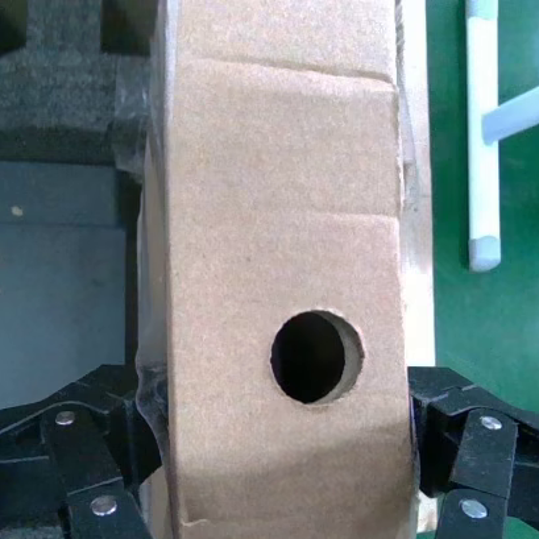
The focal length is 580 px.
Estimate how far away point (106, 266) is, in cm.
40.2
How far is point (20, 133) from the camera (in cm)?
31.7
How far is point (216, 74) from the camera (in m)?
0.12
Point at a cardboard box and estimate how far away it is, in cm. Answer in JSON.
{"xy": [273, 191], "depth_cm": 11.6}
